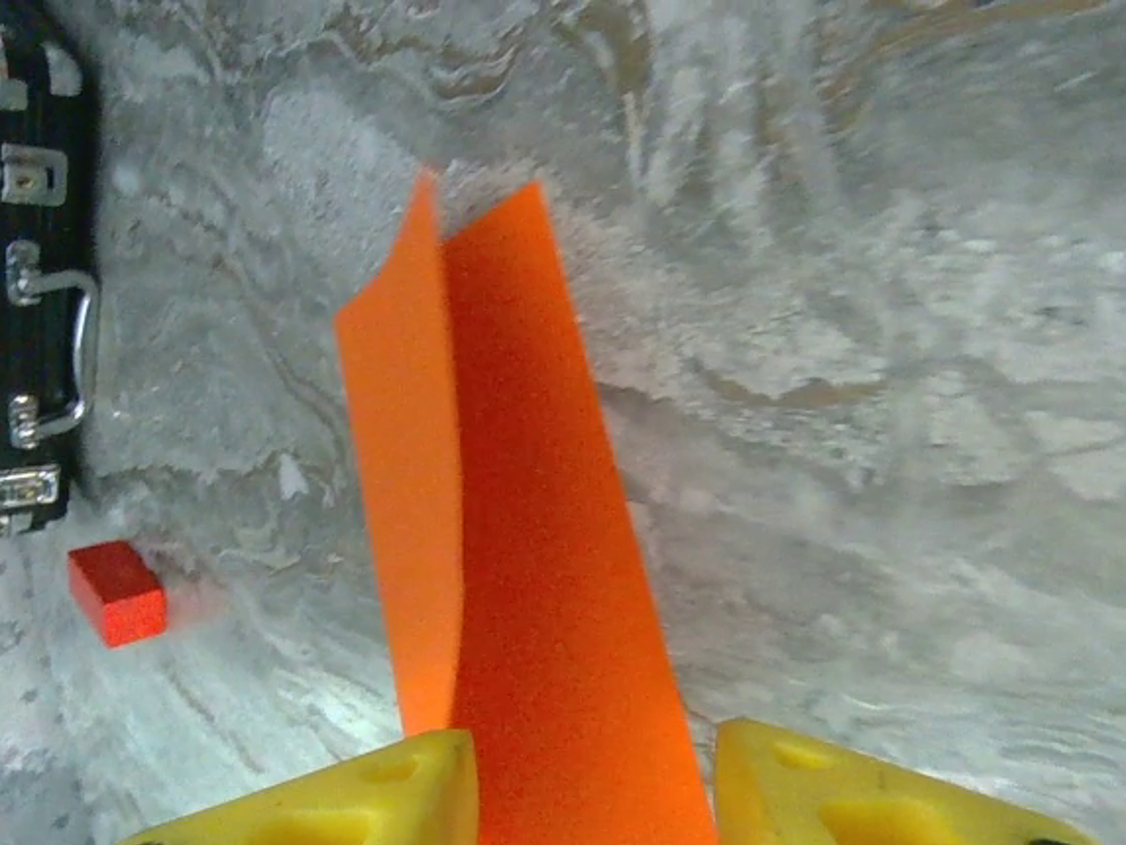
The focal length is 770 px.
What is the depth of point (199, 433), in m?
0.34
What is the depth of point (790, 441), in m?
0.15
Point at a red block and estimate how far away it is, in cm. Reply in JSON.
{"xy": [116, 590], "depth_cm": 40.3}
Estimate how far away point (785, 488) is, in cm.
15.0
